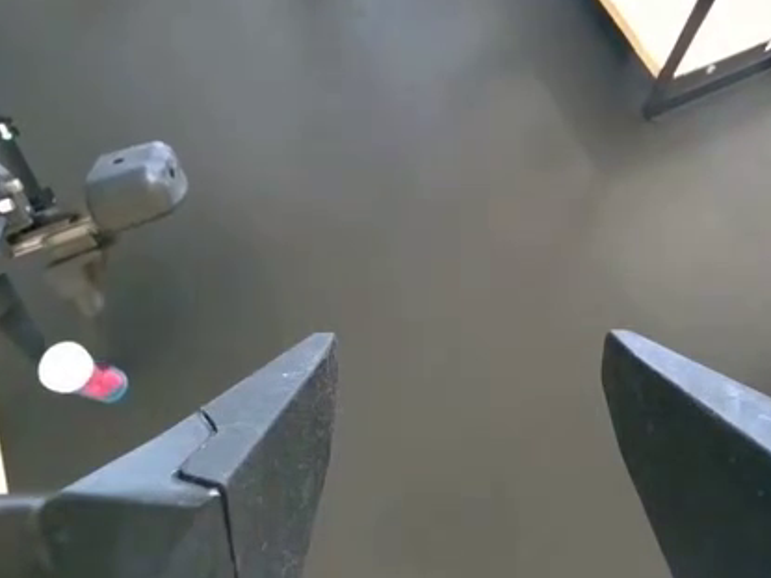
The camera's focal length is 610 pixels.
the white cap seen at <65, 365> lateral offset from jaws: left 21.2 cm
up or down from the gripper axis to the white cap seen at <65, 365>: down
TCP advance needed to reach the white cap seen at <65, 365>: 19.5 cm
